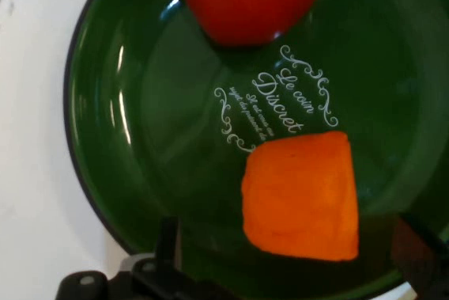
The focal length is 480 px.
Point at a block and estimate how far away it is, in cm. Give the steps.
Pixel: (300, 195)
Edge pixels: (298, 136), (301, 257)
Apparent size = sqrt((301 - 298)**2 + (257 - 136)**2) = 121 px
Physical size ~ 5.6 cm
Depth = focal length * physical size / apparent size = 480 * 5.6 / 121 = 22.2 cm
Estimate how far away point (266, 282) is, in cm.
24.1
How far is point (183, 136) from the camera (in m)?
0.273
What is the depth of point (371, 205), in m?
0.250
